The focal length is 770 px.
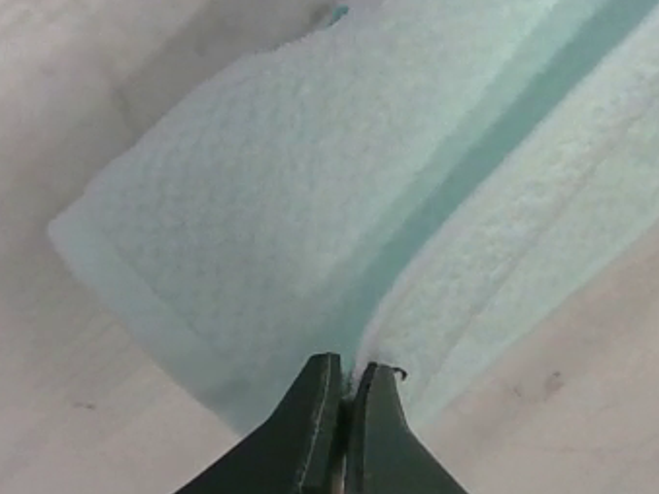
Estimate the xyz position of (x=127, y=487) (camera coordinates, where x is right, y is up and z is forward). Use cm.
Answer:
(-5.5, -6.6, 21.0)

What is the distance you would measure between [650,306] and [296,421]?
15.9 centimetres

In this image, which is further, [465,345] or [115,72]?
[465,345]

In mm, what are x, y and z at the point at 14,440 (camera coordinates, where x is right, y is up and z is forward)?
(-81, -50, 197)

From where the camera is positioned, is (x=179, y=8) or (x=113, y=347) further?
(x=113, y=347)

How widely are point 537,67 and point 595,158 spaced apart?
0.029 metres

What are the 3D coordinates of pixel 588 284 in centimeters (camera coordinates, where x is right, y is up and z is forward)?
(7.6, -1.1, 22.0)

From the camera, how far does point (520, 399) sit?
23.0 cm

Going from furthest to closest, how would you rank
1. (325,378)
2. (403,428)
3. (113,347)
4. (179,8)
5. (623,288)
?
(623,288)
(113,347)
(179,8)
(325,378)
(403,428)

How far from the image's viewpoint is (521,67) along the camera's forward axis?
18.6 centimetres

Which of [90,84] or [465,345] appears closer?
[90,84]

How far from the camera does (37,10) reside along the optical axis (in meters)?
0.165

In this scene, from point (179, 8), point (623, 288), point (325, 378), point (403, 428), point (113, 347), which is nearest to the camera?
point (403, 428)

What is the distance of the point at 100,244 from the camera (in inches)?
6.88

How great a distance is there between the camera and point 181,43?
6.84 inches

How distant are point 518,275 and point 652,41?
67mm

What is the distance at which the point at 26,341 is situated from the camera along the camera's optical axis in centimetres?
18.9

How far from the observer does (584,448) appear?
0.243 m

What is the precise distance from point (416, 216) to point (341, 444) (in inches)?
3.50

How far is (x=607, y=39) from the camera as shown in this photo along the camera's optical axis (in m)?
0.187

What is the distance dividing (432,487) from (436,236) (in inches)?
4.13

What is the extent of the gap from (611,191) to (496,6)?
5.9 cm

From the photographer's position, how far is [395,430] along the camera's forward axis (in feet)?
0.342
